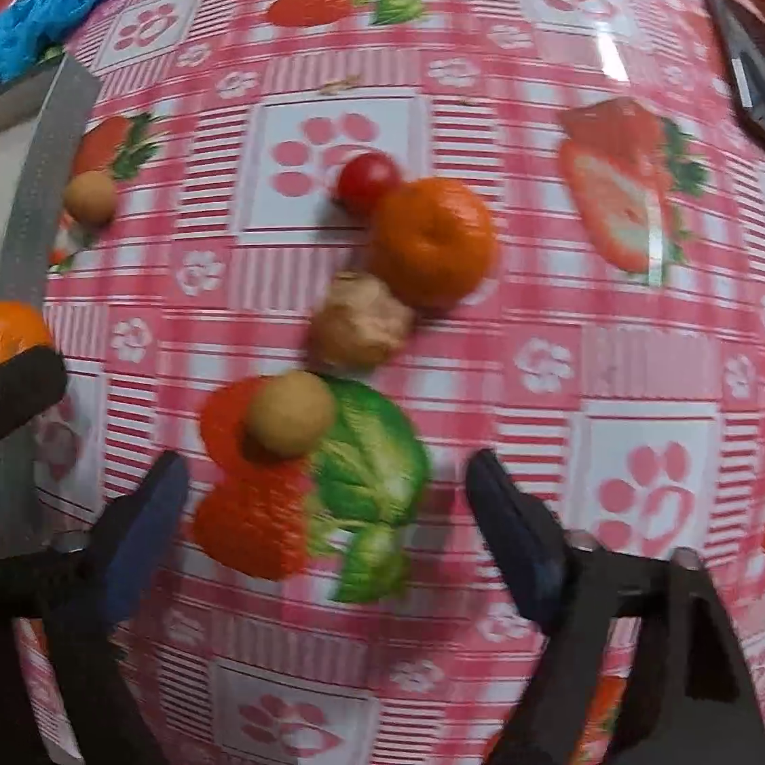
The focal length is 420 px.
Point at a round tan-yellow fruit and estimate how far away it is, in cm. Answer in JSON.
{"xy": [292, 411], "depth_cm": 13.6}
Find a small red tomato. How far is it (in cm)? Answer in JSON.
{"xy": [370, 175], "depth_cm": 13.9}
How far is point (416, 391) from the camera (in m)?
0.150
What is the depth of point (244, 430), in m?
0.162
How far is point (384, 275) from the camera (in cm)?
13.6
